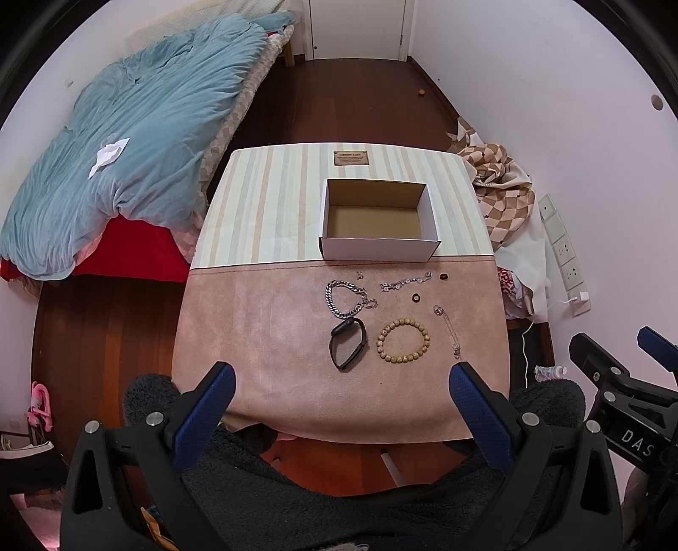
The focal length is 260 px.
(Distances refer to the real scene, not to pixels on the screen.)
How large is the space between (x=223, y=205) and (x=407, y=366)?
461 mm

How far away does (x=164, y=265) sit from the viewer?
62.3 cm

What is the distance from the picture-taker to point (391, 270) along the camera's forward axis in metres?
0.425

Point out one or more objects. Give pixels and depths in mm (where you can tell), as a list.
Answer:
- silver chain bracelet [345, 297]
- blue quilt [140, 136]
- wooden bead bracelet [403, 341]
- empty white cardboard box [377, 250]: 400 mm
- dark wood floor [356, 102]: 1349 mm
- black wristband [348, 344]: 382 mm

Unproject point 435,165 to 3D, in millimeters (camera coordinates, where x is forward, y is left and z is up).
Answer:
(523, -217, 282)

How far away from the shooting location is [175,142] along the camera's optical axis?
0.407 meters

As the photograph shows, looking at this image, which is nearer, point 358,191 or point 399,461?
point 358,191

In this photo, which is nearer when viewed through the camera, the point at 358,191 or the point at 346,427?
the point at 346,427

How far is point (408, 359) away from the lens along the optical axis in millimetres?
368

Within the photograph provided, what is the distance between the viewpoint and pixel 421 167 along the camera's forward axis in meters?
0.517

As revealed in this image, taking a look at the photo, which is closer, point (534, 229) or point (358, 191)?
point (358, 191)

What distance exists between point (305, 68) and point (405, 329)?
2318 millimetres

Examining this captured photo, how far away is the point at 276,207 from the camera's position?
47.6 cm

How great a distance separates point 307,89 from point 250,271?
5.556ft

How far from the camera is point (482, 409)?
78mm

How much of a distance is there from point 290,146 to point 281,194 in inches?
6.24

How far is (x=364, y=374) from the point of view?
0.365 m

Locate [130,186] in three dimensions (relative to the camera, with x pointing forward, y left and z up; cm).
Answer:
(36.6, 42.4, 20.4)
